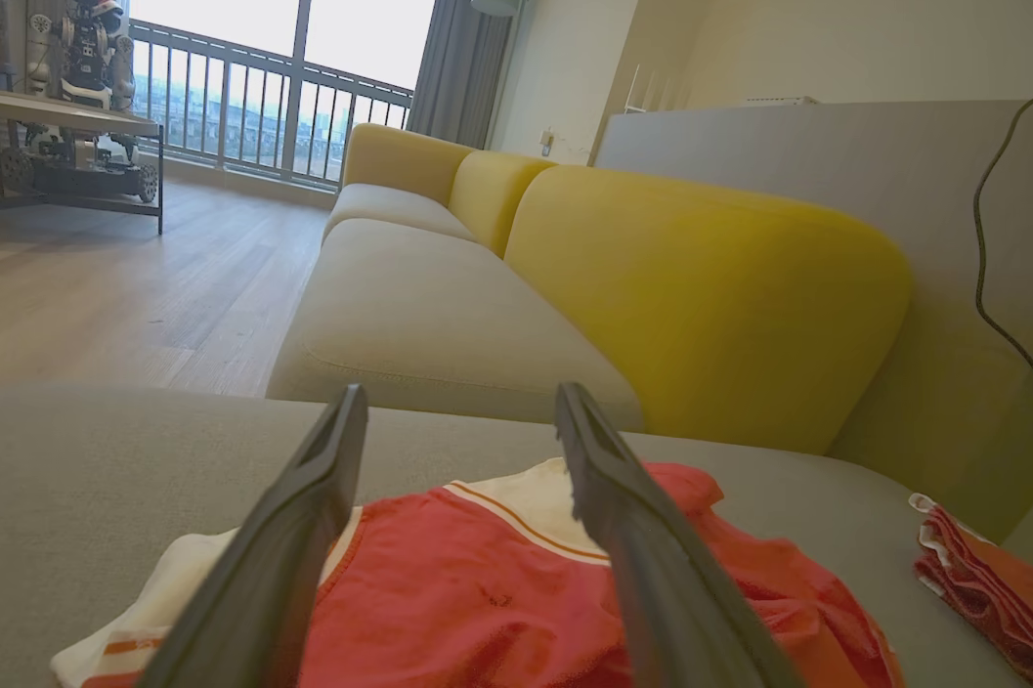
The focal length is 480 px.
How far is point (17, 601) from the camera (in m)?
0.22
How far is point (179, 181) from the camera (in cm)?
275.0
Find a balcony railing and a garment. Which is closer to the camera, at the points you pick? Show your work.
Balcony railing: at (216, 83), depth ≈ 281.6 cm
Garment: at (468, 598), depth ≈ 25.0 cm
Compare the depths: 25.0 < 281.6
Closer: garment
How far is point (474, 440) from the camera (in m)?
0.44
